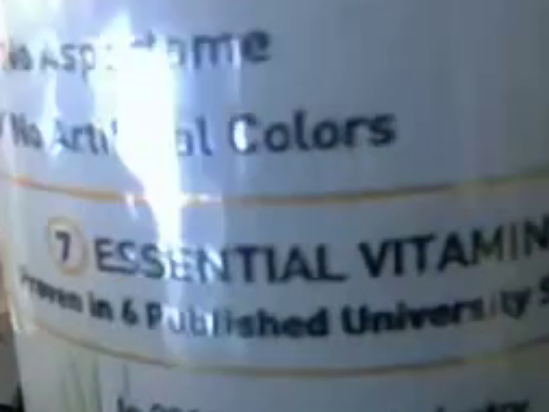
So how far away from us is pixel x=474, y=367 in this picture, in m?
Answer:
Around 0.053 meters.
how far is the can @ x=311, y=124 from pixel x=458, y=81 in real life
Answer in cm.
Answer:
About 1.1 centimeters apart.
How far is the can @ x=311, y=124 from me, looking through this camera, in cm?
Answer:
Close to 4.8 centimeters.
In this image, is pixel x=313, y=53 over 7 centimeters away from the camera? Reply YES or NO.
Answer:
NO
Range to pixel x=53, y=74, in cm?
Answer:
5.3 centimeters or so.
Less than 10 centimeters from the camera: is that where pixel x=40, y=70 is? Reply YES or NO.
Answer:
YES
